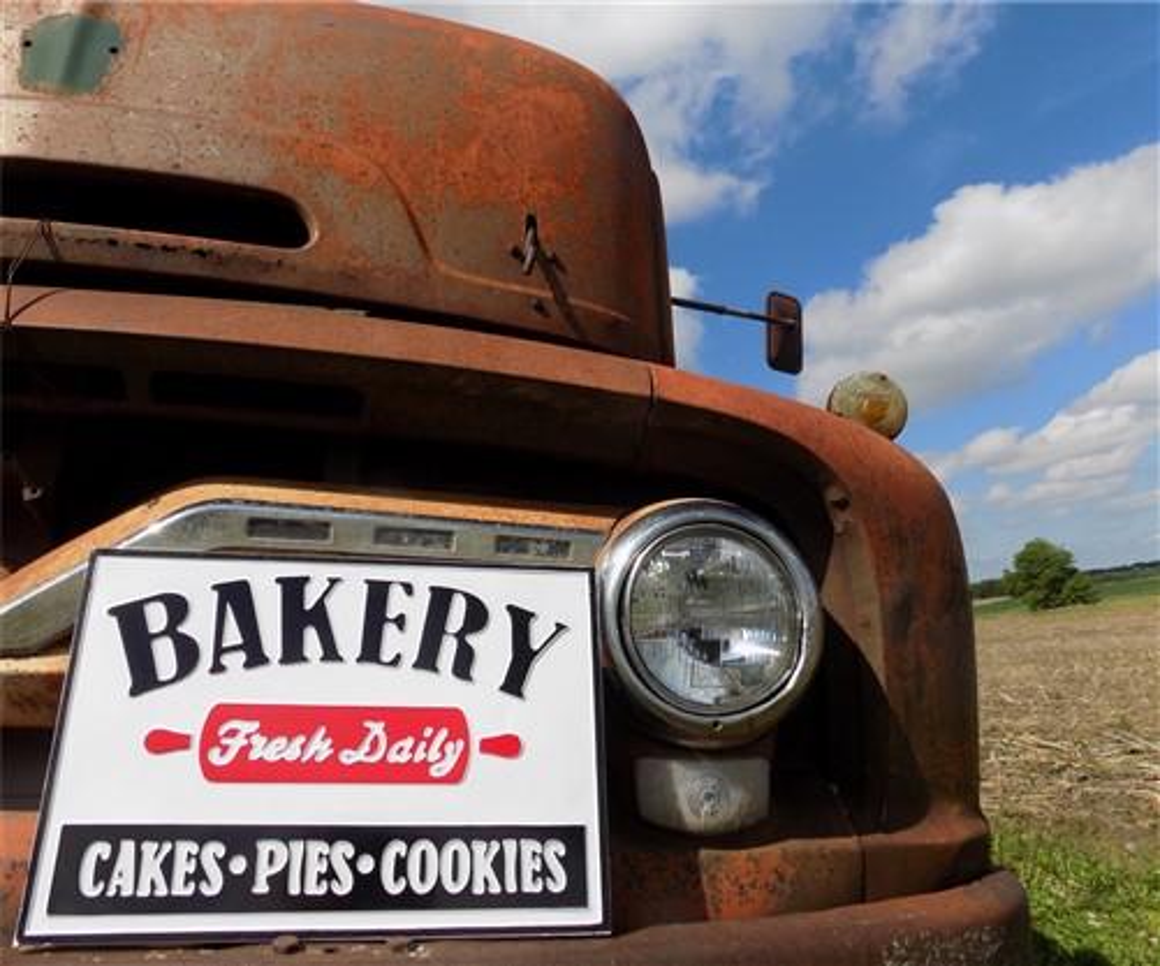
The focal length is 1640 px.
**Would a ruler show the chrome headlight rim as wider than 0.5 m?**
no

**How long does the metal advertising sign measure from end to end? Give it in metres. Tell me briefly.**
A ruler laid along the metal advertising sign would read about 0.43 m.

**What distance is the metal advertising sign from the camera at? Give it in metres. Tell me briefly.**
The depth of the metal advertising sign is 1.28 m.

